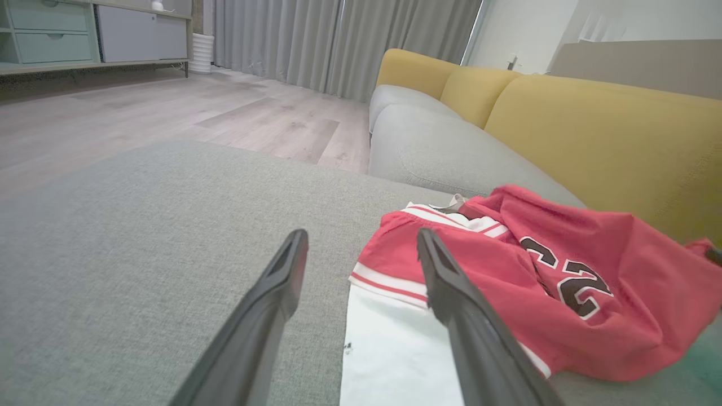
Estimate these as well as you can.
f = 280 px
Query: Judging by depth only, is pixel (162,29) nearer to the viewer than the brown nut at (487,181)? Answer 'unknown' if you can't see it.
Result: unknown
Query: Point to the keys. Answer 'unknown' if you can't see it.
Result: unknown
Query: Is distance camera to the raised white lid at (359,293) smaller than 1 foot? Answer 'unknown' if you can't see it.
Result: unknown
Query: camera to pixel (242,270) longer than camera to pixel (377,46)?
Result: Nope
